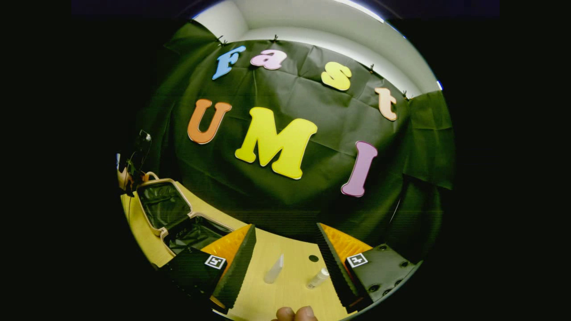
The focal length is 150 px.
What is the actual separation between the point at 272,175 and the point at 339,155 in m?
0.368

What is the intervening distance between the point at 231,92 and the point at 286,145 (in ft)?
1.676

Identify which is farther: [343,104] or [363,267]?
[343,104]

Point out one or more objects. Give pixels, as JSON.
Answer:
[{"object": "small white-capped bottle", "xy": [318, 278]}, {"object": "suitcase", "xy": [179, 214]}, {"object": "clear slim bottle", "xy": [274, 268]}]

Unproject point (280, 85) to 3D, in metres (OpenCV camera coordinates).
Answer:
(-0.011, -0.575, 0.694)

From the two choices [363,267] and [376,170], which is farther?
[376,170]

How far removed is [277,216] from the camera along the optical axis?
2.657ft

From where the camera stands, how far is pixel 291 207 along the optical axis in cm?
79.1

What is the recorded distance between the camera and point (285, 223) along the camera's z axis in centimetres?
81.2

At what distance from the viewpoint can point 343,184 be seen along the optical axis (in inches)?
28.96

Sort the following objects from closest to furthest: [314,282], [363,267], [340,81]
[363,267], [314,282], [340,81]

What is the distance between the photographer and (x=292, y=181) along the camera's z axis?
76.5cm

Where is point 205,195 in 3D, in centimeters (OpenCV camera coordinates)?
(-49.7, 15.4, 84.1)

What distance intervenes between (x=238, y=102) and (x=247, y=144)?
0.985 ft

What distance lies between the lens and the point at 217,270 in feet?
0.190

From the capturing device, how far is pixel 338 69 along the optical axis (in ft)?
2.112

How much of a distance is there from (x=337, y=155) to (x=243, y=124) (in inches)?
21.22

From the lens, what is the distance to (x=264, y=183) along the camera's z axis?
783 mm
